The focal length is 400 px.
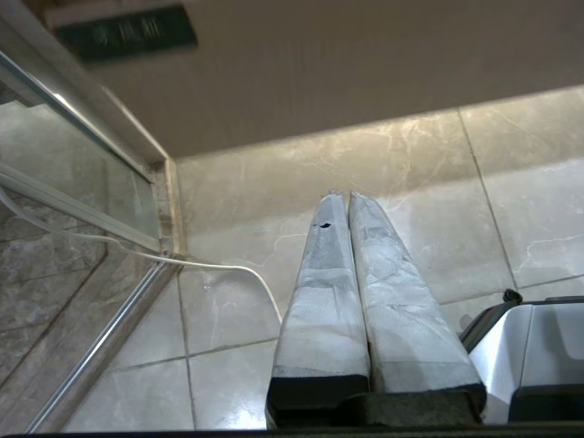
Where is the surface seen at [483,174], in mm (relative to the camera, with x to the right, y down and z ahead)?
(339, -79, 687)

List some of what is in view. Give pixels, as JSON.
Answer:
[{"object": "white cable", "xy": [205, 265]}]

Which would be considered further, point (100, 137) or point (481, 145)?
point (481, 145)

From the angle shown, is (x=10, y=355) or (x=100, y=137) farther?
(x=10, y=355)

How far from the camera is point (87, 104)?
1.629ft

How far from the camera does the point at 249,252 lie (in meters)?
0.67

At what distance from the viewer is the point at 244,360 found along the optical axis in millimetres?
628

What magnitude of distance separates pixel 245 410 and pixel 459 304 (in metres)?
0.38

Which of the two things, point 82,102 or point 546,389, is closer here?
point 546,389

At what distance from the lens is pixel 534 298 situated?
2.068 ft

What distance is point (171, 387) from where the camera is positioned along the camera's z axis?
62.2 centimetres

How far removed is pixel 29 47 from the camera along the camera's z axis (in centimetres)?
40.6

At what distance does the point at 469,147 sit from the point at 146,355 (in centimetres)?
65.3

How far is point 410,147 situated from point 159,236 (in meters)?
0.46

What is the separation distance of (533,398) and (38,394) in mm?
674

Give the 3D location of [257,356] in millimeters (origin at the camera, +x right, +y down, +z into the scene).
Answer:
(-55, 218, 629)

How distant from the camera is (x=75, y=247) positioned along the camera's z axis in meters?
0.68

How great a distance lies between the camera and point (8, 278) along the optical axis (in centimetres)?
66.6
